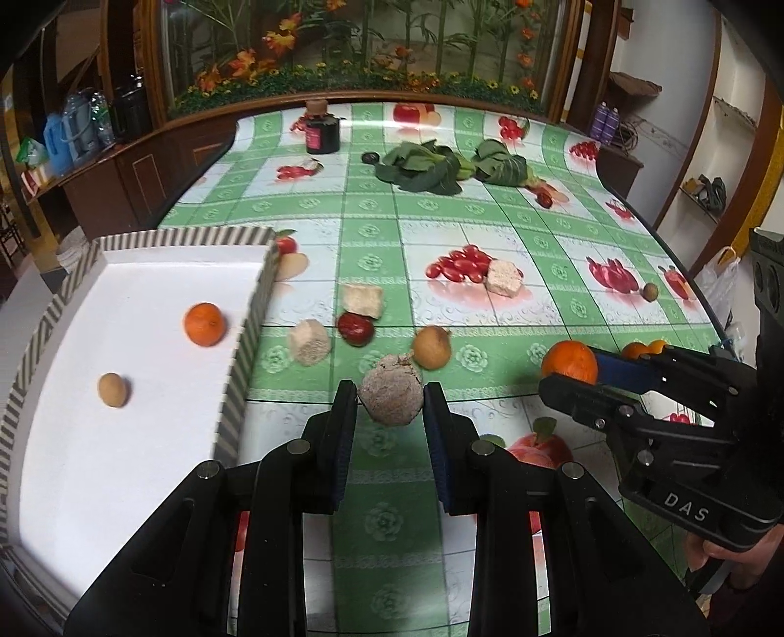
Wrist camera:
Is the width of the dark red fruit at pixel (356,328) over 0.04 m? Answer yes or no.

No

i want the dark red fruit at pixel (356,328) where the tan round fruit at pixel (431,346) is. how far left/right, up/down and forward/back in camera terms?

Right by 0.048 m / down by 0.011 m / back by 0.012 m

Is the tan round fruit at pixel (431,346) too wide for the robot's fingers, which open to 0.036 m? Answer yes or no.

No

